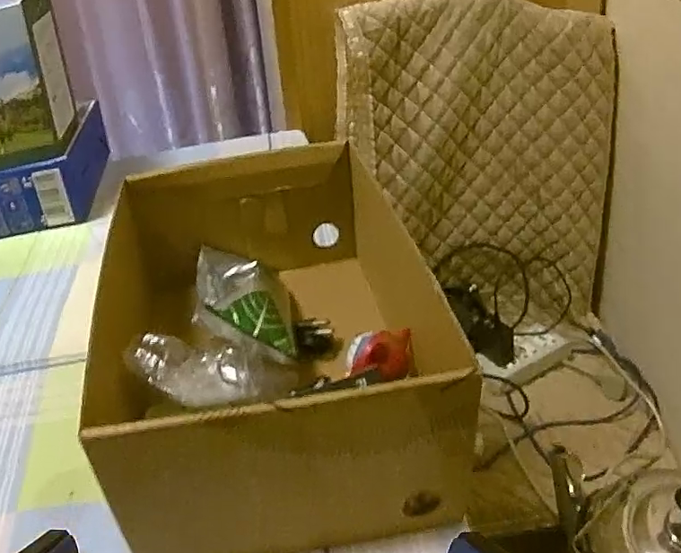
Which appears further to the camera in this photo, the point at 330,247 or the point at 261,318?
the point at 330,247

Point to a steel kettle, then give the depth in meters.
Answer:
(677, 523), 0.555 meters

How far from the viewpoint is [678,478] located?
0.622 metres

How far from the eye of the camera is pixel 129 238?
0.574m

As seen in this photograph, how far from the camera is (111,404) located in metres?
0.397

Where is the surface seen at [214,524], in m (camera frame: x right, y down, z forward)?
(-0.072, 0.144, 0.369)

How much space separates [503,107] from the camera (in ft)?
3.086

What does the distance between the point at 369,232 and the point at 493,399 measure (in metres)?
0.465

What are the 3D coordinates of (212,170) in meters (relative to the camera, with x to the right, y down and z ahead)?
(-0.115, -0.099, 0.604)

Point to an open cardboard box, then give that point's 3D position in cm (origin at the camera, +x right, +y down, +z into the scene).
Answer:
(265,469), at (-4.0, 10.4, 35.0)

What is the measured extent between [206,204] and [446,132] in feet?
1.459

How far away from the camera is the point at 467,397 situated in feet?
1.145

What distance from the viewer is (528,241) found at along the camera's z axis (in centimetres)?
104.2

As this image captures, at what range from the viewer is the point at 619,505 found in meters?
0.607

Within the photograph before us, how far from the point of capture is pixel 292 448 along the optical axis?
344 mm

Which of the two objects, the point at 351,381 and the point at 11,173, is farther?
the point at 11,173

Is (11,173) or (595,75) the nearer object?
(11,173)

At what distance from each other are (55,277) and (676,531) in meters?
0.700

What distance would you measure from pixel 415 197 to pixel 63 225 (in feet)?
1.612

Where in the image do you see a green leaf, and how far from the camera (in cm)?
(247, 299), 51.1 cm
